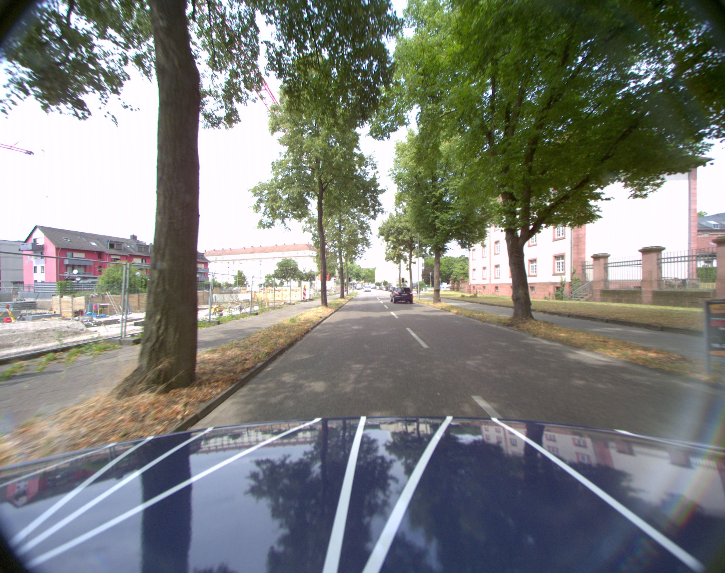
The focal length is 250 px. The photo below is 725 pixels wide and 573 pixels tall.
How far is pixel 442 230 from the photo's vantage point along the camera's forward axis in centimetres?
1918

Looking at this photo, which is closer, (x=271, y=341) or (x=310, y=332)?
(x=271, y=341)

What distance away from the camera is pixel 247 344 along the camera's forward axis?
7019 millimetres

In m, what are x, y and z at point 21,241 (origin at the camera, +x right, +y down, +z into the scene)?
(-82.08, -11.38, 60.93)

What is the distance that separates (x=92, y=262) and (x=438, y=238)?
69550 millimetres

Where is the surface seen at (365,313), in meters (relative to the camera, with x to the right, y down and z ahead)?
(0.10, 1.54, 16.03)

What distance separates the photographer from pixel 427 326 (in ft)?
34.6

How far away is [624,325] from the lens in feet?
29.6

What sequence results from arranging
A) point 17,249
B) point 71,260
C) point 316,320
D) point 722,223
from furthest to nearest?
point 722,223, point 17,249, point 71,260, point 316,320

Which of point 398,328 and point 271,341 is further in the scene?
point 398,328

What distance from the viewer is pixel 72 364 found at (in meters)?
5.09

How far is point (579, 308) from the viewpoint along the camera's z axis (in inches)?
552

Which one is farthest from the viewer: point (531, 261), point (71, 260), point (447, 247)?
point (71, 260)

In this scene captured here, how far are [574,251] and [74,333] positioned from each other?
150 ft

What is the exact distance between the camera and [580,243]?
2147 centimetres

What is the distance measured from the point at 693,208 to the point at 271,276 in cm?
8078

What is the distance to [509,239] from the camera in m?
9.83

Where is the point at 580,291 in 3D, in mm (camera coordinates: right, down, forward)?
(18379, 141, 21584)

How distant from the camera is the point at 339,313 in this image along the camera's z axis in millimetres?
15977

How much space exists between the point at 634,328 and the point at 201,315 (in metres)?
46.1

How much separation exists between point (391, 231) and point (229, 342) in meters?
28.2

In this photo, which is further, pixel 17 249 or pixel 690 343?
pixel 17 249

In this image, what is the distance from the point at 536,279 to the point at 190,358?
3155 centimetres
